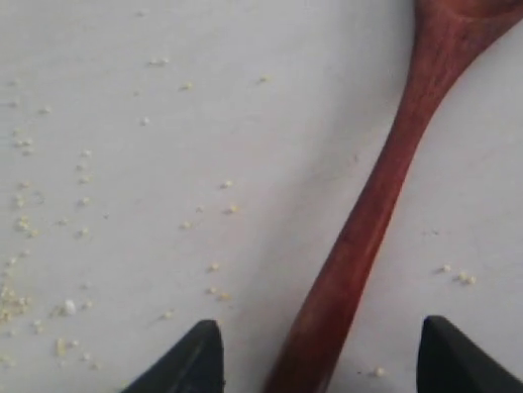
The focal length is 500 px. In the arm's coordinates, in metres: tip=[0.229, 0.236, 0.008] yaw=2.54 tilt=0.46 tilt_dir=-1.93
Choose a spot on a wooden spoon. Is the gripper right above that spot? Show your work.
Wooden spoon: at (389, 182)
Spot straight below the gripper: (322, 346)
Error right in the picture ≈ 0.017 m
Error up in the picture ≈ 0.044 m
Picture right, in the arm's axes = (cos(yaw), sin(yaw)) = (cos(2.54), sin(2.54)) = (-0.824, 0.566)
Picture up, in the arm's axes = (-sin(yaw), cos(yaw)) = (-0.566, -0.824)
Move = error right · picture right + error up · picture up = 0.017 · (-0.824, 0.566) + 0.044 · (-0.566, -0.824) = (-0.039, -0.027) m
Goal = tip + move = (0.229, 0.236) + (-0.039, -0.027) = (0.190, 0.209) m
Distance to move = √((-0.039)² + (-0.027)²) = 0.047 m
Lined up (within 0.02 m)? 0.047 ≥ 0.02, so no
